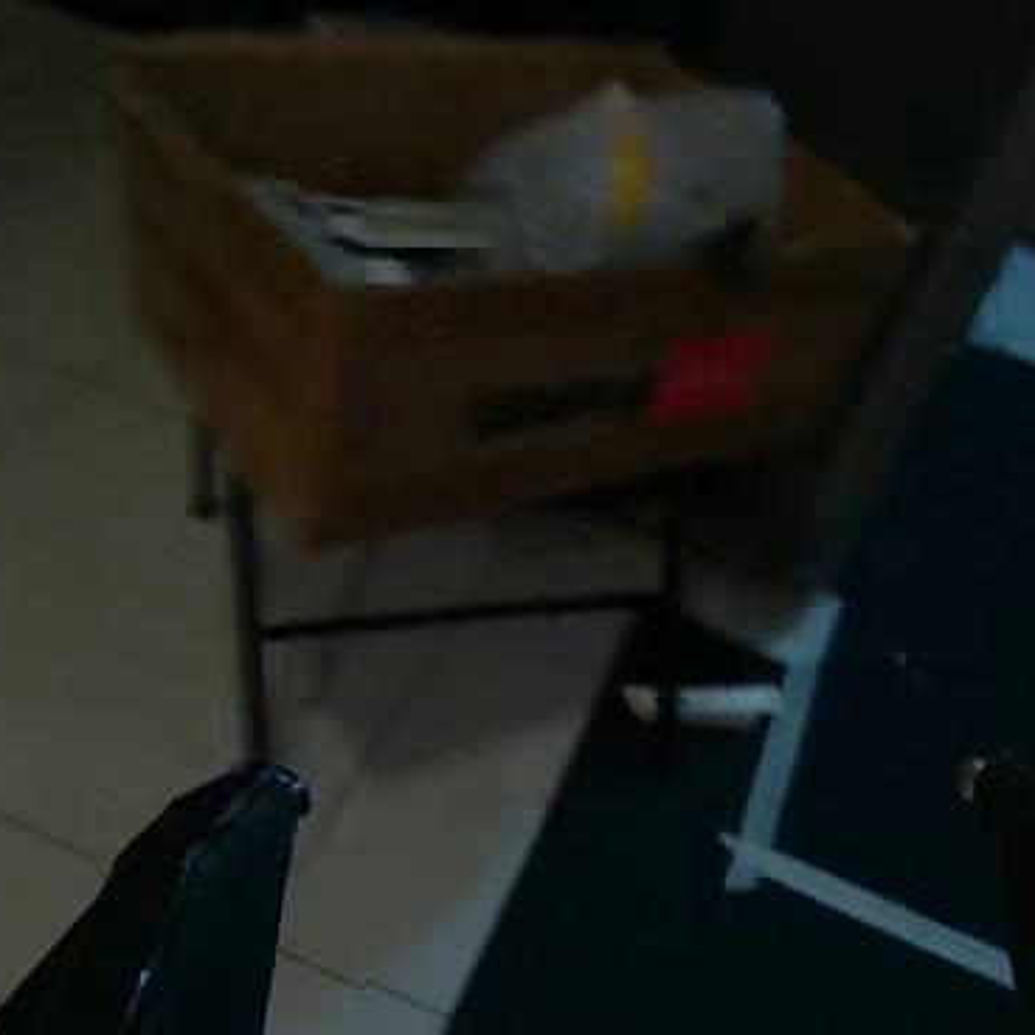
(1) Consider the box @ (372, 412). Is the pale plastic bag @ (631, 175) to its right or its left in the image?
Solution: Right.
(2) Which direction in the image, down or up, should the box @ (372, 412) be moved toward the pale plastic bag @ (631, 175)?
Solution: Up.
